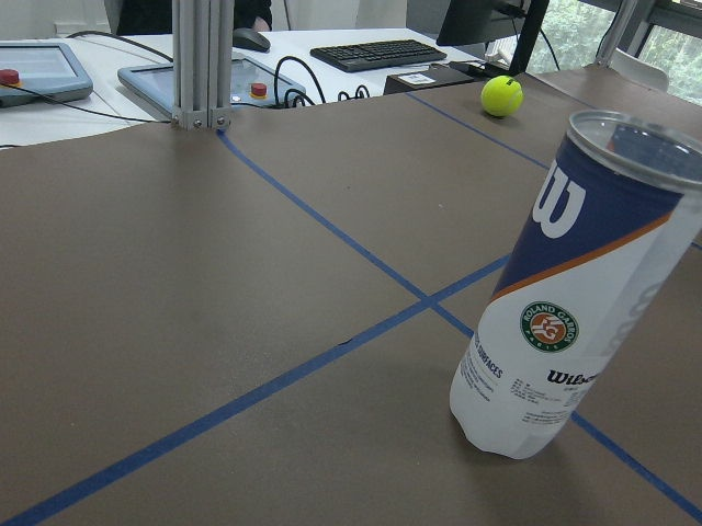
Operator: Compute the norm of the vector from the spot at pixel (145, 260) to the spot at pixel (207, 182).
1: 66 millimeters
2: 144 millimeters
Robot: 2
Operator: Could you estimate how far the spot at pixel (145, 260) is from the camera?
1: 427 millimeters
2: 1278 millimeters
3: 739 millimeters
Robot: 1
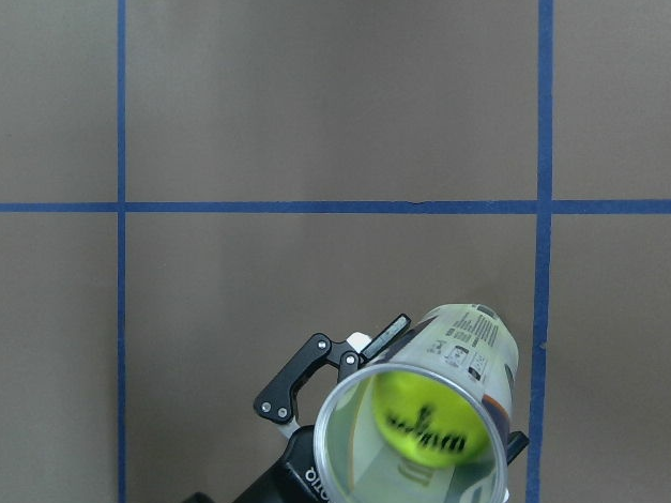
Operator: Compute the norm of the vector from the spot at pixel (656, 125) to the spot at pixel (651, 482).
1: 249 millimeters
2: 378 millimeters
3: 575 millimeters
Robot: 1
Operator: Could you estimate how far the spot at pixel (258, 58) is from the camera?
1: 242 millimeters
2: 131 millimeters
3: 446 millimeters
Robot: 3
